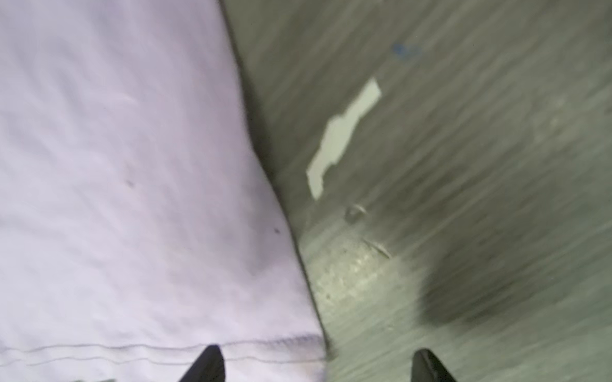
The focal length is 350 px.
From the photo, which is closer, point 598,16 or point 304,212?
point 598,16

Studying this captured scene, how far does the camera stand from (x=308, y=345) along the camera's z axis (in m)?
0.120

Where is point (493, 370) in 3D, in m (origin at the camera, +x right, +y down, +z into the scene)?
(0.054, 0.048, 0.101)

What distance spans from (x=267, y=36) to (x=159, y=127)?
41 millimetres

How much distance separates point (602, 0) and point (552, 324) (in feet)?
0.236

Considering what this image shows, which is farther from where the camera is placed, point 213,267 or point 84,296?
point 84,296

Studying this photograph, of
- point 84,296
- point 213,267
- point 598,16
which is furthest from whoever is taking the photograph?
point 84,296

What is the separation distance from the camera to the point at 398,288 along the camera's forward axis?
0.100 meters

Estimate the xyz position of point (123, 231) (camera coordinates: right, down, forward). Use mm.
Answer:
(-62, 12, 122)

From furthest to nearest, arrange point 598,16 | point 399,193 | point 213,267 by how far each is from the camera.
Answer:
point 213,267 > point 399,193 > point 598,16

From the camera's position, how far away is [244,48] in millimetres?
85

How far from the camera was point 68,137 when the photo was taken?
11.1cm

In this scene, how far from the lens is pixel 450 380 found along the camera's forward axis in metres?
0.079

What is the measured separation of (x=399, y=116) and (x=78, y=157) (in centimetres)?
10.0

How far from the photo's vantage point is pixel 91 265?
0.134m

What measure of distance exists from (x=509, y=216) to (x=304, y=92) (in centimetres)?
5.7

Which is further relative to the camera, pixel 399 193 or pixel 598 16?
pixel 399 193

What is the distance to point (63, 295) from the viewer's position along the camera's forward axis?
0.482ft

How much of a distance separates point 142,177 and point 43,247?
2.38 inches

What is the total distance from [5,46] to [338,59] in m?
0.099

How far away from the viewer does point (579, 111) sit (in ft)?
0.225

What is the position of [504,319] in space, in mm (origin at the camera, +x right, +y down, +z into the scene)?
(54, 32, 94)

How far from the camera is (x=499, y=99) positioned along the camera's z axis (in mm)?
72
